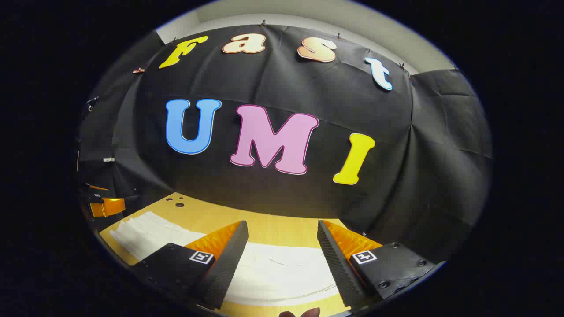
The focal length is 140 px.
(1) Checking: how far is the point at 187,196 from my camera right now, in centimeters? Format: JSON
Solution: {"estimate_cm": 71.3}
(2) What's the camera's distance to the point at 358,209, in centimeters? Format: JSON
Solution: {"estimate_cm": 78.5}
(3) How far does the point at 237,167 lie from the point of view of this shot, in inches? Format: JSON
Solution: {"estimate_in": 26.0}
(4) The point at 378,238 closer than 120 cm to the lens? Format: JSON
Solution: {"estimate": true}
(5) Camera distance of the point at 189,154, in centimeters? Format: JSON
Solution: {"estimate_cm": 61.4}
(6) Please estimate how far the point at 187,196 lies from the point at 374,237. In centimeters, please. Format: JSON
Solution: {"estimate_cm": 132.2}
